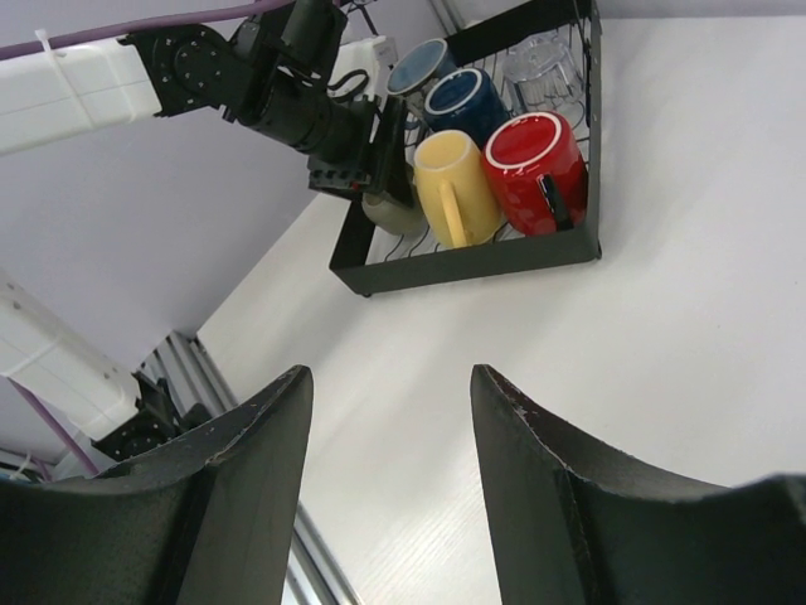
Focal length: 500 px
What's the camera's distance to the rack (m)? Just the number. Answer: 0.505
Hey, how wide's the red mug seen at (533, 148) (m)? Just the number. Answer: 0.082
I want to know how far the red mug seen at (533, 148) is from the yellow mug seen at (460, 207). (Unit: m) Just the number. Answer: 0.087
